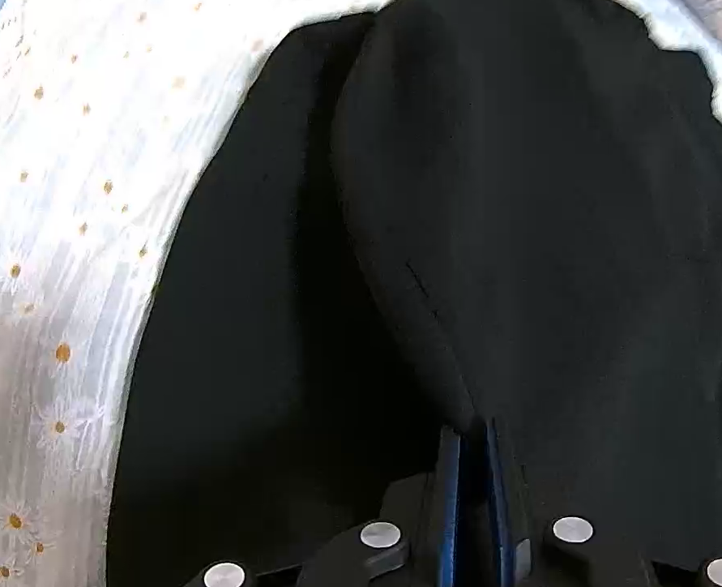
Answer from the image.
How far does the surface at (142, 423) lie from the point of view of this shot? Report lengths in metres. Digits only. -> 0.142
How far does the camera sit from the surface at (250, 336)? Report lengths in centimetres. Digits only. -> 16.2
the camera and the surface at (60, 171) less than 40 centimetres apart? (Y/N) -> Y
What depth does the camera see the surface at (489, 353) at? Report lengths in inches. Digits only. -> 6.8
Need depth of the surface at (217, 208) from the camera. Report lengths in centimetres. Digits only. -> 17.1
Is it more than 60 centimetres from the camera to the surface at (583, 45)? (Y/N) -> N
